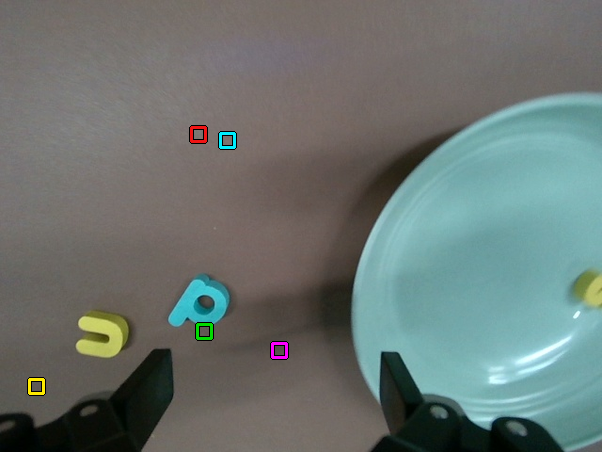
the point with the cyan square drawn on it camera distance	18.2 cm
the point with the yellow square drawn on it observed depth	21.1 cm
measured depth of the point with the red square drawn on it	18.0 cm
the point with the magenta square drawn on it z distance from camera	21.2 cm
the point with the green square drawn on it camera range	20.7 cm
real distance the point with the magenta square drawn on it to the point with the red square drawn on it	12.8 cm
